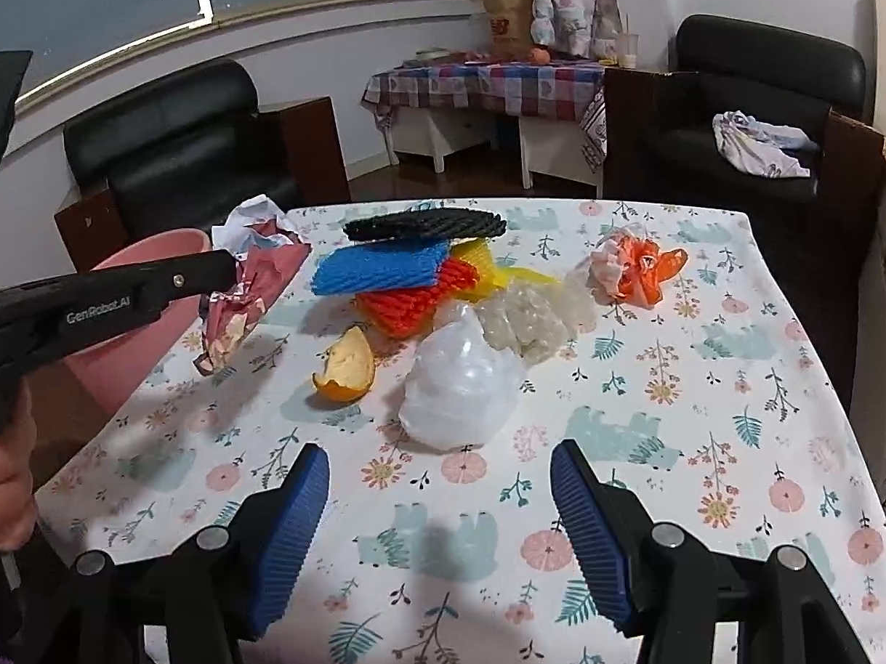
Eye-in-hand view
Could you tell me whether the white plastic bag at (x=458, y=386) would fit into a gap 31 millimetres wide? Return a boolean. False
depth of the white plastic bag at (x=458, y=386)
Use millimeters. 204 millimetres.
